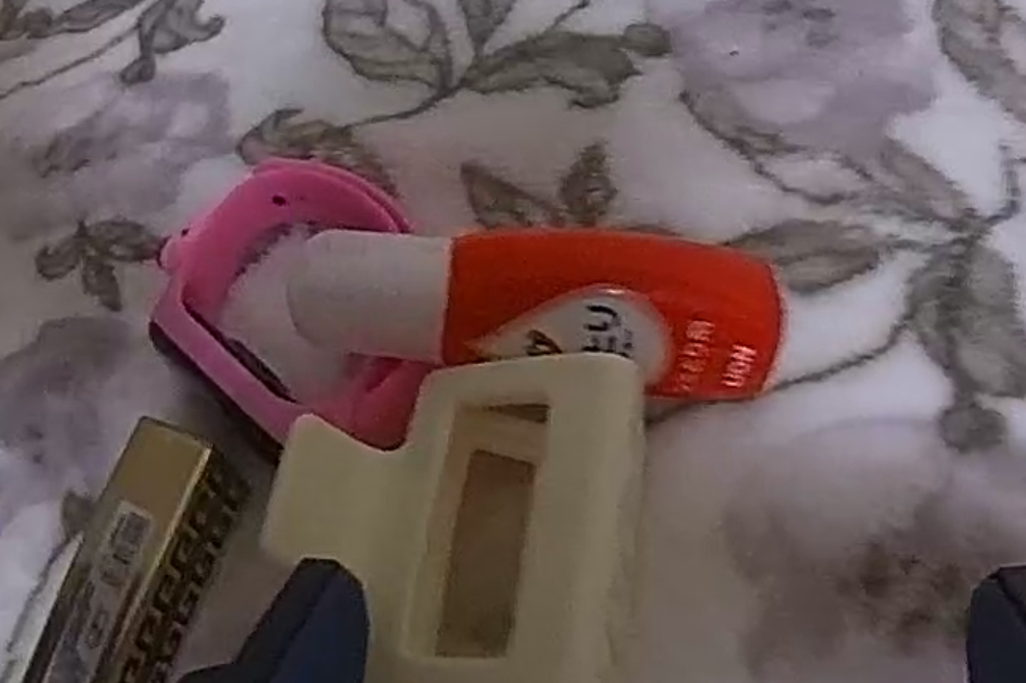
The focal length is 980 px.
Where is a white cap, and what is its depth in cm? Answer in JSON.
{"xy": [362, 289], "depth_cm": 14.2}
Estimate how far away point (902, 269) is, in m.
0.175
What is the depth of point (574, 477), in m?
0.127
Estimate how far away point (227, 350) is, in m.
0.158
